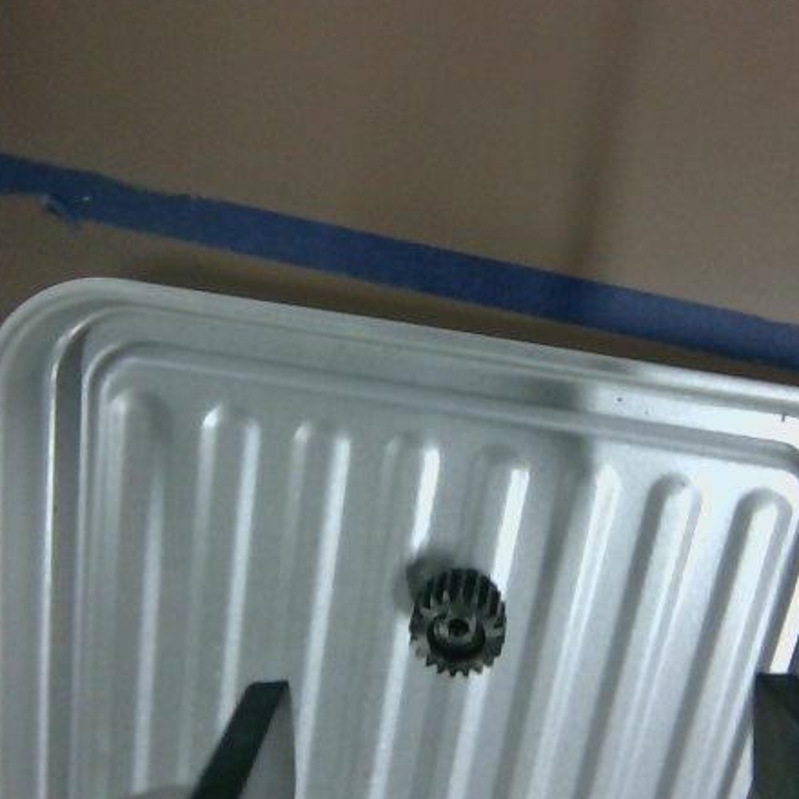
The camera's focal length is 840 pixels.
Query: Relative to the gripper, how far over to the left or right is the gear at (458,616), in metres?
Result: left by 0.011
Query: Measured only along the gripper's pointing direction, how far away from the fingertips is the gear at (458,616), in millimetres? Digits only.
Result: 32
